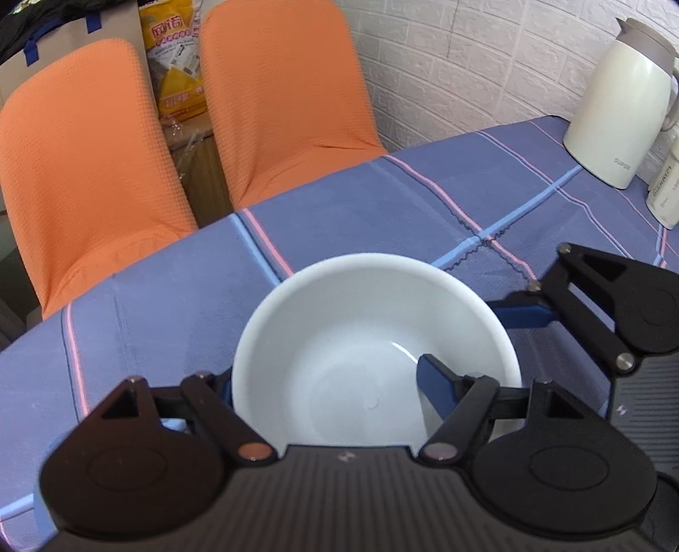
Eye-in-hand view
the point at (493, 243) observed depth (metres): 0.226
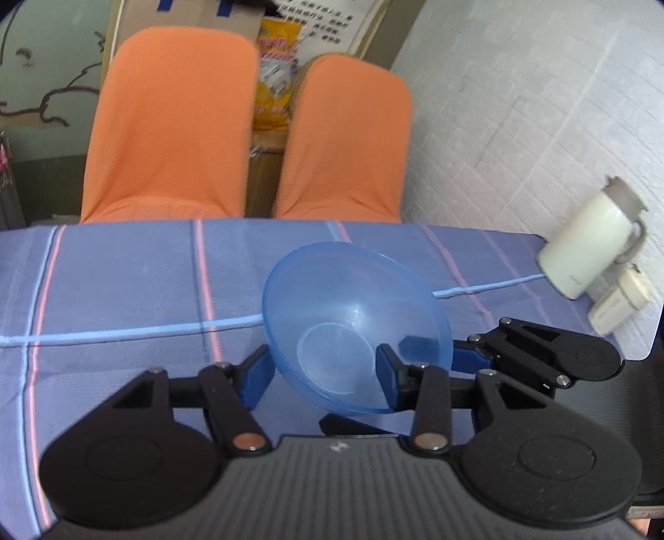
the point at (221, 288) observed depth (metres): 0.238
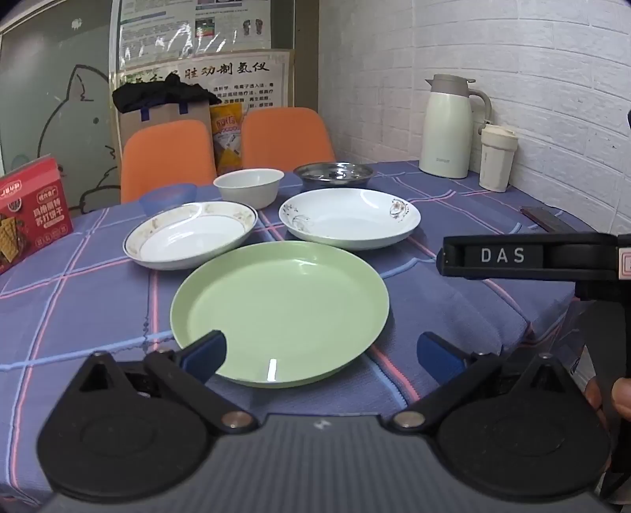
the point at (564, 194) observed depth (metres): 0.470
